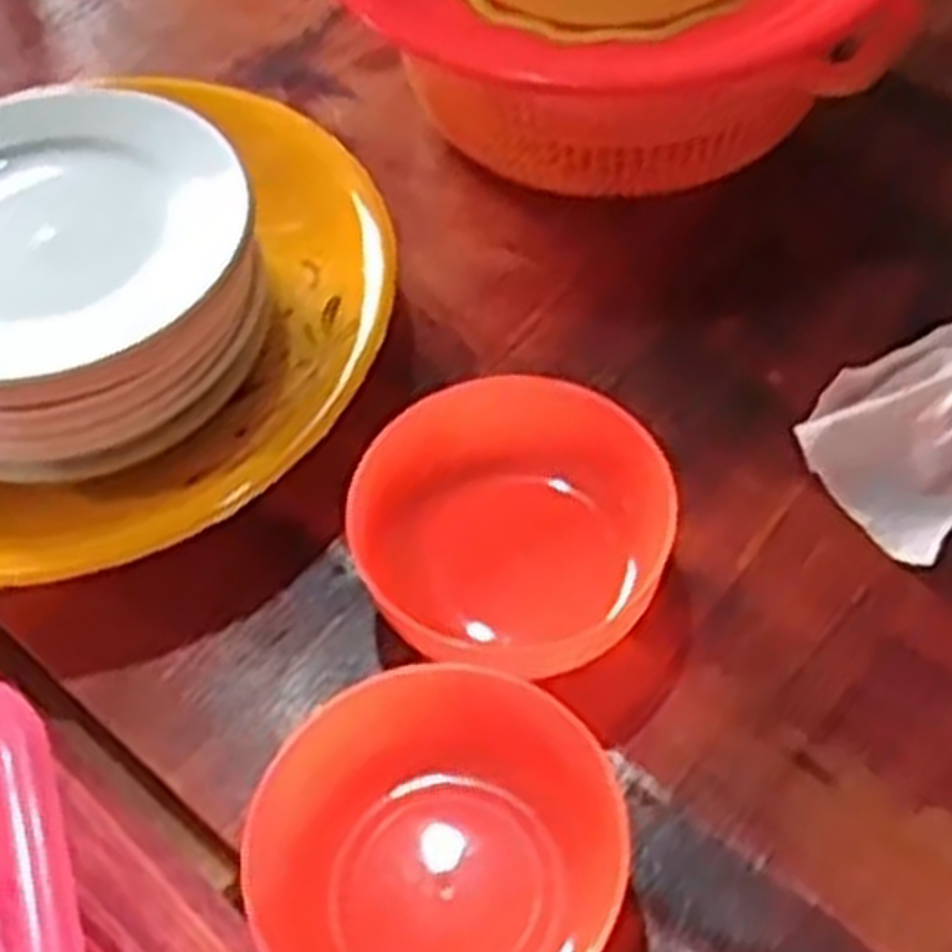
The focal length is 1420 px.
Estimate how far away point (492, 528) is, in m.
0.446
